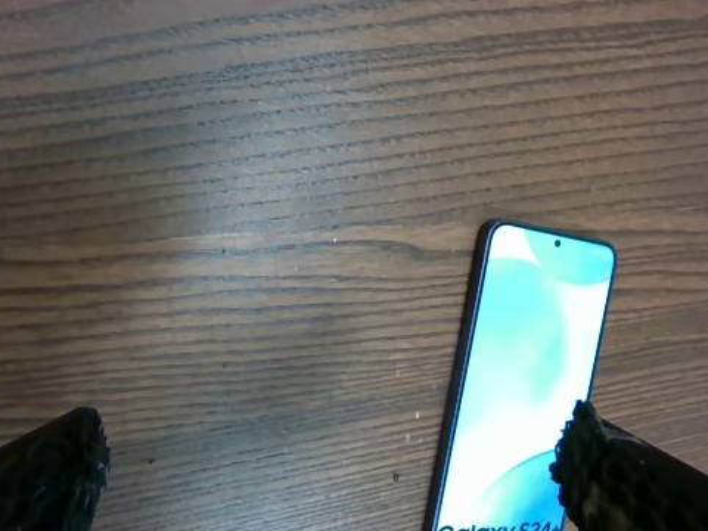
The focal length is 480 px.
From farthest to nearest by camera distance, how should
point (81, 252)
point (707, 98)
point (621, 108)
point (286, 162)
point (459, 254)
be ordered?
point (707, 98)
point (621, 108)
point (459, 254)
point (286, 162)
point (81, 252)

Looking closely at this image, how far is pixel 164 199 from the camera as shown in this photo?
6.61 inches

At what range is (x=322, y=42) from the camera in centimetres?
18.2

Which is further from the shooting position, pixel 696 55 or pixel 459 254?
pixel 696 55

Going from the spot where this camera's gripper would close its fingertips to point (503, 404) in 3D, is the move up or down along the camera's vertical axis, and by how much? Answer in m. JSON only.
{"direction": "down", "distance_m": 0.030}

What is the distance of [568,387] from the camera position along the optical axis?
9.13 inches

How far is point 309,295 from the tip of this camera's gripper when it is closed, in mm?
99

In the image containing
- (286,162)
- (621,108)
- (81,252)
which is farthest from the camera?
(621,108)

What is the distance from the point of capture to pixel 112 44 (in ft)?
0.516

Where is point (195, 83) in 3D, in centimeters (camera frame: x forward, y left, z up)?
(16.8, 5.6, 6.4)

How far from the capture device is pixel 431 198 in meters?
0.206

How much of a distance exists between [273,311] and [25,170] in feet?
0.316

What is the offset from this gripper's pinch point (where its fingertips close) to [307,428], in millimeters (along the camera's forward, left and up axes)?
(101, 16, -33)

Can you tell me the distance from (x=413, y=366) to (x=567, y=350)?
0.077 m

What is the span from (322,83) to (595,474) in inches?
6.11

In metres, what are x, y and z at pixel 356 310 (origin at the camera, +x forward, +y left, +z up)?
(0.199, -0.001, -0.019)

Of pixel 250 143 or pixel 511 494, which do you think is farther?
pixel 511 494

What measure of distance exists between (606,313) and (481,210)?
0.276 feet

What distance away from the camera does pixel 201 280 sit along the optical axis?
6.89 inches

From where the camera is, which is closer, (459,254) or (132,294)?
(132,294)

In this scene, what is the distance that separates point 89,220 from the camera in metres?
0.160

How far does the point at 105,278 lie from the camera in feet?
0.537

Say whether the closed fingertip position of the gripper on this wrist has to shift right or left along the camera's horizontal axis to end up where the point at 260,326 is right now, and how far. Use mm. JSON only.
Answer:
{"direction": "left", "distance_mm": 33}

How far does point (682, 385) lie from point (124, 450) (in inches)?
11.40

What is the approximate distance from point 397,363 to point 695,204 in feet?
0.630

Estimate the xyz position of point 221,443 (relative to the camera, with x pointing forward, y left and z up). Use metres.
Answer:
(0.184, 0.051, -0.069)

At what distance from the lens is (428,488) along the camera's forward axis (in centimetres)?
22.0
